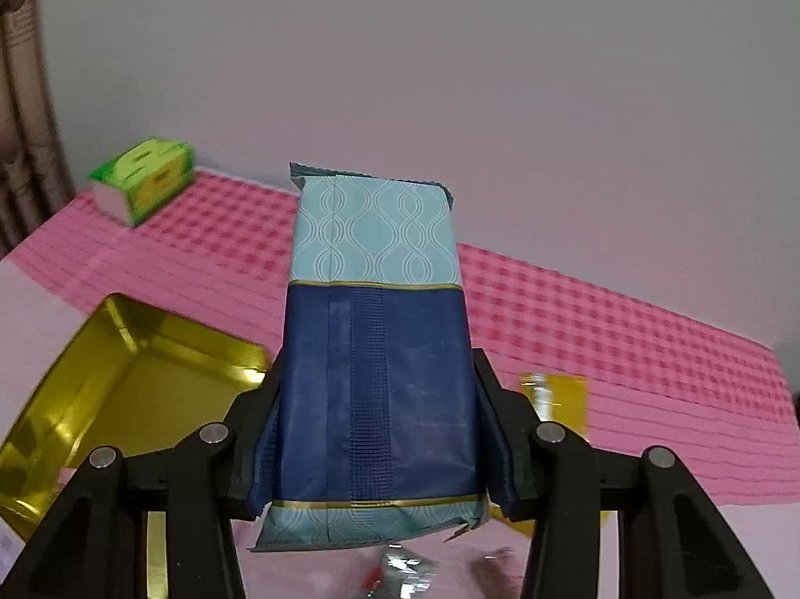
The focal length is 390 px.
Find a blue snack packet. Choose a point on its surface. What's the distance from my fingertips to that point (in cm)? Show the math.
Where the fingertips would meet: at (385, 365), depth: about 12.9 cm
Blue snack packet: at (377, 366), depth: about 9.8 cm
Forward = object depth - fingertip depth = 9.8 - 12.9 = -3.1 cm
Right of the fingertips: about -0.2 cm
Down from the fingertips: about -0.8 cm
Straight-line distance = sqrt(forward^2 + right^2 + down^2) = sqrt((-3.1)^2 + (-0.2)^2 + (-0.8)^2) = 3.2 cm
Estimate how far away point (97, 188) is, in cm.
42.8
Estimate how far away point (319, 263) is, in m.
0.115
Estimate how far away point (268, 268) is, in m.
0.425
